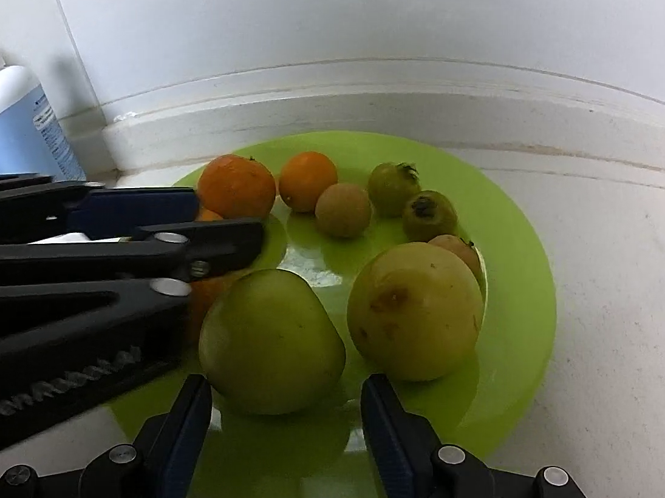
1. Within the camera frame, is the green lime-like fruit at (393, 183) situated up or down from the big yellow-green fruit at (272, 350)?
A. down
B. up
B
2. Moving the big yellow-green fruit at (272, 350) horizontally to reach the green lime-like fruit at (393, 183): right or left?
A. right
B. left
A
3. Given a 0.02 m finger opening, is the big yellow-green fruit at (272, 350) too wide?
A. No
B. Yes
B
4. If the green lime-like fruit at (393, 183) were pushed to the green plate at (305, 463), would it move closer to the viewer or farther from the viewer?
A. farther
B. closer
B
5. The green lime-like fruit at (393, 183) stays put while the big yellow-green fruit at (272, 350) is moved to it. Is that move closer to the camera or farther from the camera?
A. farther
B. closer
A
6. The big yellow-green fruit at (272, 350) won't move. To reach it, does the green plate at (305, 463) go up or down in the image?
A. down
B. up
B
